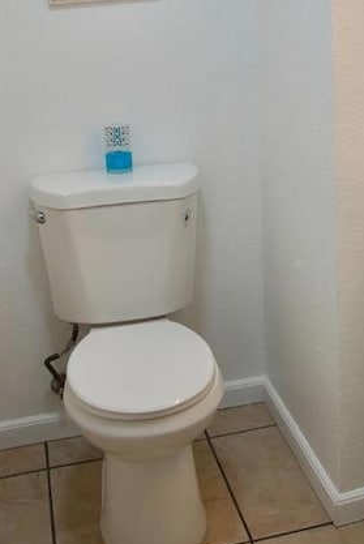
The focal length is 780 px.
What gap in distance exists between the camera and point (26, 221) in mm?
2311

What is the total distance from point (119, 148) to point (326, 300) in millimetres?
738

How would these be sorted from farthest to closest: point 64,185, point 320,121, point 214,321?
1. point 214,321
2. point 64,185
3. point 320,121

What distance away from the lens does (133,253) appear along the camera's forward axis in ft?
7.20

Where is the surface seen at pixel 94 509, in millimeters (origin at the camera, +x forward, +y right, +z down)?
(2248, -226, 619)

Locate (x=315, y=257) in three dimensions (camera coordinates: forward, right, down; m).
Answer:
(2.02, 0.34, -0.04)

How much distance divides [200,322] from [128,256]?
460 mm

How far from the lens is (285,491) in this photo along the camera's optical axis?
88.2 inches

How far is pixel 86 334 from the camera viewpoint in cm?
240

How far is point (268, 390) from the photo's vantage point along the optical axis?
2638 mm

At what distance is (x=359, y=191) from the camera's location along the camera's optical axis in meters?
1.82

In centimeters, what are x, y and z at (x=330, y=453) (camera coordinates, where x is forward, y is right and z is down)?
(211, 39, 46)

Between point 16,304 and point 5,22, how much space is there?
82cm

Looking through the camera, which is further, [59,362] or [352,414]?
[59,362]

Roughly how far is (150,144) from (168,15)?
38 cm

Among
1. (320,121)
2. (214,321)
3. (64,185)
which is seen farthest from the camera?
(214,321)

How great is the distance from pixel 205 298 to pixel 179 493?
0.68 metres

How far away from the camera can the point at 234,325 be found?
2.58 metres

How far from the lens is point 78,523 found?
86.7 inches

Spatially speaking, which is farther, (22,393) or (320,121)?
(22,393)

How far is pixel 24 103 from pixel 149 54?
38 cm

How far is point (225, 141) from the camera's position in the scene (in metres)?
2.34

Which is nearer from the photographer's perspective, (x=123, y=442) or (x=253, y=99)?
(x=123, y=442)
